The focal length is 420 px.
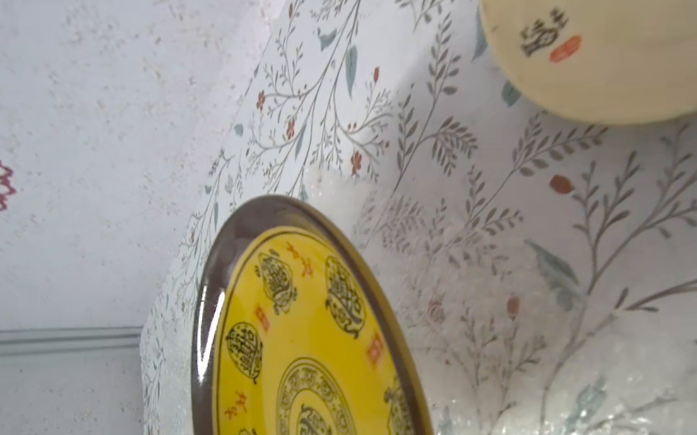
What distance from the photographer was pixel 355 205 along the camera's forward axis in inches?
11.11

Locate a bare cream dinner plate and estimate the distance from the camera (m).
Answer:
(656,2), 0.134 m

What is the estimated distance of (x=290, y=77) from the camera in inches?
15.14

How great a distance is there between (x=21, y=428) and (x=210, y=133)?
0.602m

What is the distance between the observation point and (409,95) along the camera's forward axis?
0.246m

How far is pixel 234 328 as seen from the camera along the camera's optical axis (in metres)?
0.178

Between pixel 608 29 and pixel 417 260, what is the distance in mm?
129

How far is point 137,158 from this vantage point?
58.1cm

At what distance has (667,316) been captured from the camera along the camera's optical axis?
0.116m

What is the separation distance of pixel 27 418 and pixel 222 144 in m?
0.609

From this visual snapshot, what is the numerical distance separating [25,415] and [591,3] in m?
0.967

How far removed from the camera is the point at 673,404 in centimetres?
11.0

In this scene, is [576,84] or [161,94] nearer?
[576,84]

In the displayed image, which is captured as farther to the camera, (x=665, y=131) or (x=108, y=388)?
(x=108, y=388)

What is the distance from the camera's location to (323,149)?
0.324 metres

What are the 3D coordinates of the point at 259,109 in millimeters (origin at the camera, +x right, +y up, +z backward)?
(-77, 91, -438)

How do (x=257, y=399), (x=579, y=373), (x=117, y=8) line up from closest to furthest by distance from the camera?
(x=579, y=373)
(x=257, y=399)
(x=117, y=8)

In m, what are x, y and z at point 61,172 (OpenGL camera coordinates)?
(-0.320, 0.041, -0.580)
